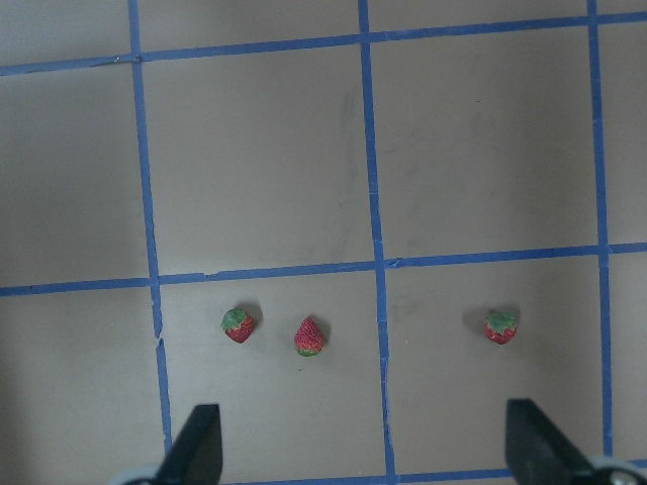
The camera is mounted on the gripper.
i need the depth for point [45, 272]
roughly 50.9 cm

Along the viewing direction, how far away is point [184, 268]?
roughly 50.6 cm

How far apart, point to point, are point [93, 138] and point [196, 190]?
roughly 12.3 cm

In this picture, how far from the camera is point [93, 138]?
roughly 50.1 cm

